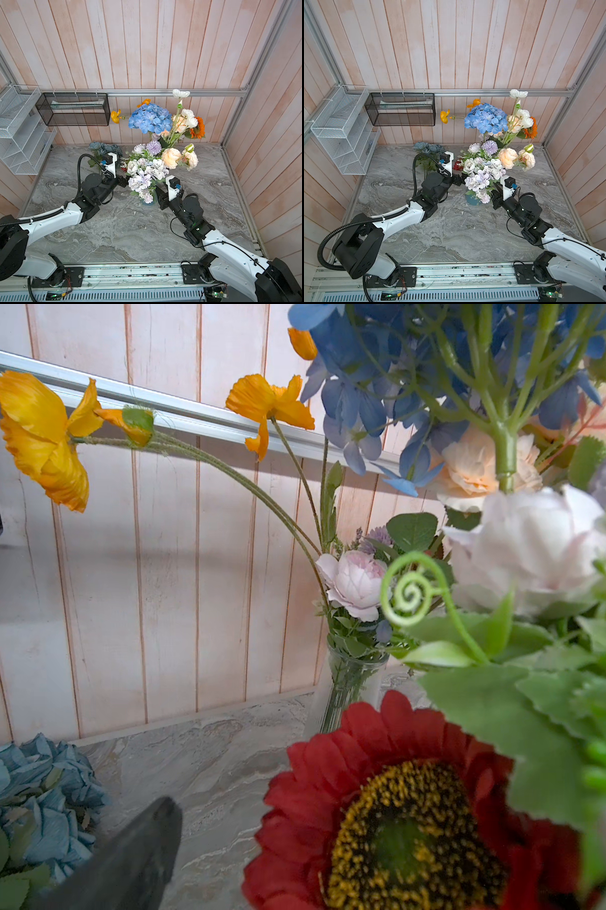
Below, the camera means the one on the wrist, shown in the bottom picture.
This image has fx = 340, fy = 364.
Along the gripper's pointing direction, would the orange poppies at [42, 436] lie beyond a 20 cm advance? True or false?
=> False
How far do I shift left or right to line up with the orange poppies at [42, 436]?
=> From here, 16 cm to the left.
